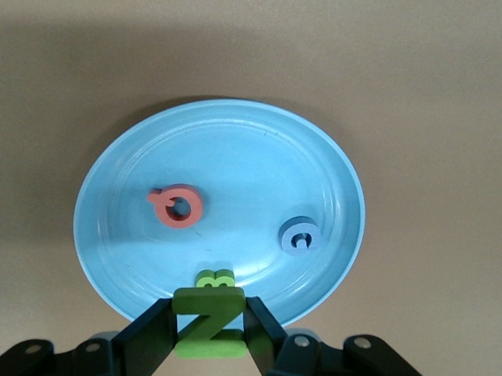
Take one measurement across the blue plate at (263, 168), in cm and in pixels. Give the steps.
Actual span ≈ 19.0 cm
Opposite edges: (76, 205), (364, 215)
Span in the image = √((364 − 76)² + (215 − 205)²) = 288 px
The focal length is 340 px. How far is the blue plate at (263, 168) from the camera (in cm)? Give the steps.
Distance from the camera = focal length × actual span ÷ span in the image = 340 × 19.0 ÷ 288 = 22.4 cm
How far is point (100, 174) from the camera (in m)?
0.210
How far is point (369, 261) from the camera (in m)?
0.288
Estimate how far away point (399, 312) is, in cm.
32.1
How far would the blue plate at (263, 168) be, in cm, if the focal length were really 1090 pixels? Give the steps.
Distance from the camera = focal length × actual span ÷ span in the image = 1090 × 19.0 ÷ 288 = 71.9 cm
